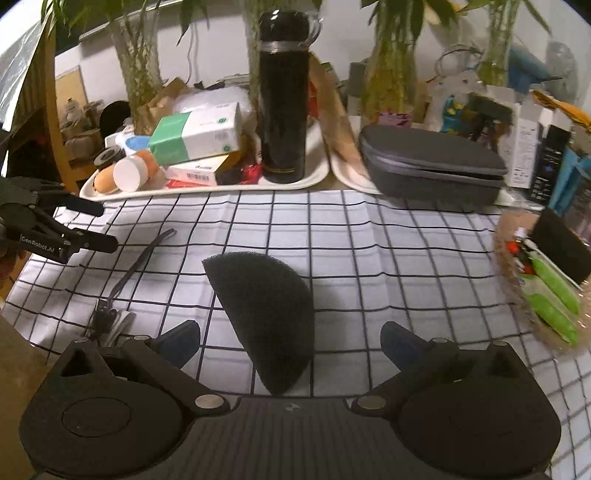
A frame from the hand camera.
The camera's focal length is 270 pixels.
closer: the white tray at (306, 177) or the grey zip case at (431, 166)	the grey zip case
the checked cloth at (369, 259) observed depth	29.0 centimetres
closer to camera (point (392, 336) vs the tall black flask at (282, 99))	point (392, 336)
